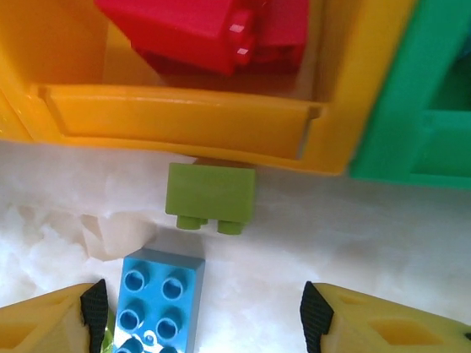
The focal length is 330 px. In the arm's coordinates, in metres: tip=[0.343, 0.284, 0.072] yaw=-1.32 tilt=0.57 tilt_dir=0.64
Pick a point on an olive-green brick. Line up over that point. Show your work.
Olive-green brick: at (211, 195)
Going straight down, the gripper lands at: (231, 262)
Offset right in the picture ~ -0.003 m
Offset up in the picture ~ 0.030 m
Picture right, in the arm's axes = (cos(yaw), sin(yaw)) = (cos(-1.32), sin(-1.32)) = (0.248, -0.969)
Picture up, in the arm's axes = (-sin(yaw), cos(yaw)) = (0.969, 0.248)
Move = offset right * picture right + offset up * picture up = -0.003 * (0.248, -0.969) + 0.030 * (0.969, 0.248) = (0.028, 0.010) m
Goal = tip + move = (0.343, 0.284) + (0.028, 0.010) = (0.371, 0.294) m
Distance to move = sqrt(0.028**2 + 0.010**2) = 0.030 m
Lined up before the move (within 0.02 m)? 0.030 >= 0.02, so no
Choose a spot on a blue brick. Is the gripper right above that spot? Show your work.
Blue brick: at (157, 311)
Going straight down, the gripper lands at: (231, 262)
Offset right in the picture ~ -0.028 m
Offset up in the picture ~ -0.017 m
Picture right, in the arm's axes = (cos(yaw), sin(yaw)) = (cos(-1.32), sin(-1.32)) = (0.248, -0.969)
Picture up, in the arm's axes = (-sin(yaw), cos(yaw)) = (0.969, 0.248)
Move = offset right * picture right + offset up * picture up = -0.028 * (0.248, -0.969) + (-0.017) * (0.969, 0.248) = (-0.023, 0.023) m
Goal = tip + move = (0.343, 0.284) + (-0.023, 0.023) = (0.320, 0.307) m
Distance to move = sqrt((-0.023)**2 + 0.023**2) = 0.033 m
Lined up (within 0.02 m)? 0.033 >= 0.02, so no
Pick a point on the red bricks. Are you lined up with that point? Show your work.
Red bricks: at (184, 6)
Going straight down, the gripper lands at: (231, 262)
Offset right in the picture ~ -0.002 m
Offset up in the picture ~ 0.080 m
Picture right, in the arm's axes = (cos(yaw), sin(yaw)) = (cos(-1.32), sin(-1.32)) = (0.248, -0.969)
Picture up, in the arm's axes = (-sin(yaw), cos(yaw)) = (0.969, 0.248)
Move = offset right * picture right + offset up * picture up = -0.002 * (0.248, -0.969) + 0.080 * (0.969, 0.248) = (0.077, 0.022) m
Goal = tip + move = (0.343, 0.284) + (0.077, 0.022) = (0.420, 0.306) m
Distance to move = sqrt(0.077**2 + 0.022**2) = 0.080 m
Lined up (within 0.02 m)? 0.080 >= 0.02, so no
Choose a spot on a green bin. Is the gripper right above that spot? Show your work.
Green bin: at (420, 79)
Going straight down, the gripper lands at: (231, 262)
Offset right in the picture ~ 0.058 m
Offset up in the picture ~ 0.060 m
Picture right, in the arm's axes = (cos(yaw), sin(yaw)) = (cos(-1.32), sin(-1.32)) = (0.248, -0.969)
Picture up, in the arm's axes = (-sin(yaw), cos(yaw)) = (0.969, 0.248)
Move = offset right * picture right + offset up * picture up = 0.058 * (0.248, -0.969) + 0.060 * (0.969, 0.248) = (0.073, -0.041) m
Goal = tip + move = (0.343, 0.284) + (0.073, -0.041) = (0.416, 0.243) m
Distance to move = sqrt(0.073**2 + (-0.041)**2) = 0.084 m
Lined up (within 0.02 m)? 0.084 >= 0.02, so no
